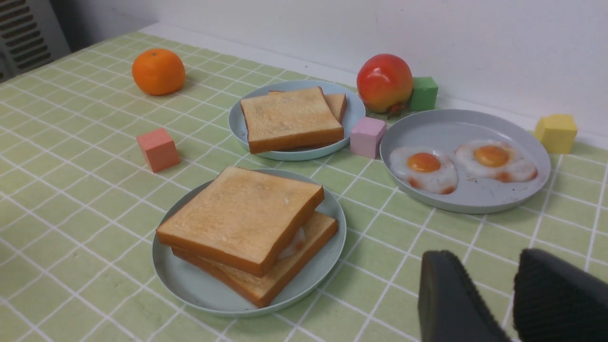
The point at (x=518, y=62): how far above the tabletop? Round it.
7 centimeters.
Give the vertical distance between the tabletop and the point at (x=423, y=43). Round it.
7 centimeters.
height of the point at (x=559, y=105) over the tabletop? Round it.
2 centimeters.
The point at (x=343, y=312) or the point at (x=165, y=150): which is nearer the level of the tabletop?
The point at (x=343, y=312).
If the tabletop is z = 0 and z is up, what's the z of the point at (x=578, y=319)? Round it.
24 centimeters.
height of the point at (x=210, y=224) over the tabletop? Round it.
5 centimeters.
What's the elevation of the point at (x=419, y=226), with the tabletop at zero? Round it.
0 centimeters.
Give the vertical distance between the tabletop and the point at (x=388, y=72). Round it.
7 centimeters.
